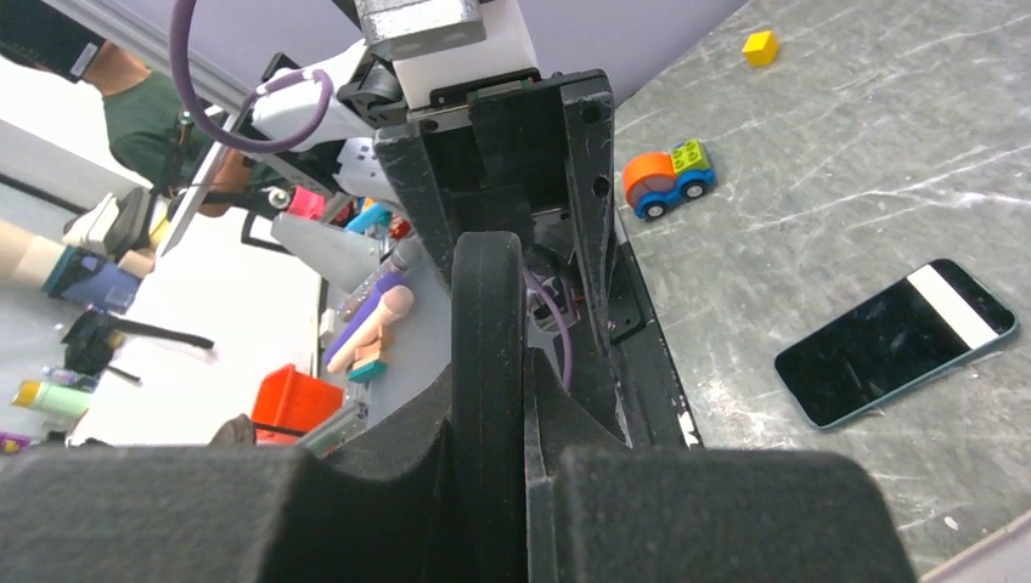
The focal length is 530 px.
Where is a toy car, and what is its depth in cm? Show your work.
Location: (668, 179)
Endpoints: (625, 198), (708, 157)
Apparent size = sqrt((708 - 625)^2 + (198 - 157)^2) = 93 px
True size: about 9.6 cm
Depth = focal length * true size / apparent size = 530 * 9.6 / 93 = 54.7 cm
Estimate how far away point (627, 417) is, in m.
0.513
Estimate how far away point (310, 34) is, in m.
0.646
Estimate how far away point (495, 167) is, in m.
0.246
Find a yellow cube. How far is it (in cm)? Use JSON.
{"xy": [760, 49], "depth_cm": 57.0}
